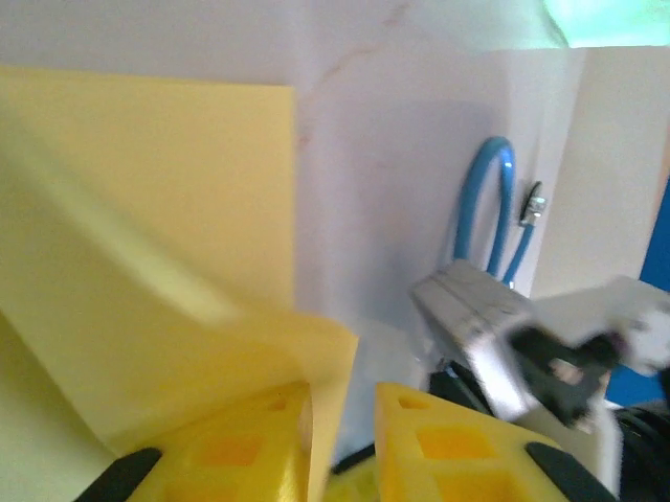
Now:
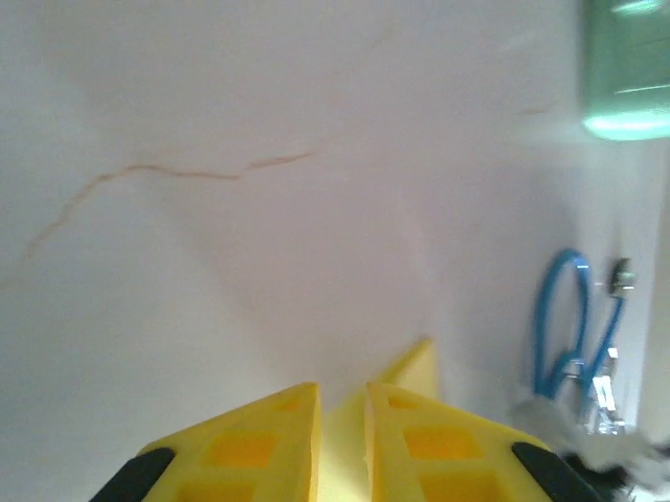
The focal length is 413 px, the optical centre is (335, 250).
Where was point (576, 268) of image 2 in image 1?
[501, 166]
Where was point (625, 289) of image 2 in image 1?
[535, 215]
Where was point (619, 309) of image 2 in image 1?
[524, 238]
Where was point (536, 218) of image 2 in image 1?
[476, 67]
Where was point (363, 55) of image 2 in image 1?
out of view
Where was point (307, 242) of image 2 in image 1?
out of view
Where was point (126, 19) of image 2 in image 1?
out of view
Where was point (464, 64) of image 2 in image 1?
out of view
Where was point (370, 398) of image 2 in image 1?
on the gripper
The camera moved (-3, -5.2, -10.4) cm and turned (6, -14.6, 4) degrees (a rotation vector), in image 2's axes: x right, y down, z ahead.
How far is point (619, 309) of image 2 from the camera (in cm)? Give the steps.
Match in image 1: (524, 238)
Lens distortion: small
With the camera's turn undone = (524, 238) rotated by (-6, 14.6, -4) degrees = (672, 264)
Shift in x = 672 - 619 = 53 px
Pixels from centre = 672 - 335 = 337 px
Depth = (focal length * move right - pixels from centre * move ahead) / shift = (413 * (-3) - 337 * (-10.4)) / 53 = (-1239 - (-3504.8)) / 53 = 2265.8 / 53 = 42.8 cm
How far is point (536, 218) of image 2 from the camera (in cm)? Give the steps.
Match in image 1: (476, 67)
Lens distortion: small
With the camera's turn undone = (476, 67) rotated by (-6, 14.6, -4) degrees = (584, 84)
Shift in y = 84 - 218 = -134 px
Pixels from centre = 84 - 250 = -166 px
Depth = (focal length * move down - pixels from centre * move ahead) / shift = (413 * (-5.2) - (-166) * (-10.4)) / (-134) = (-2147.6 - 1726.4) / (-134) = -3874 / (-134) = 28.9 cm
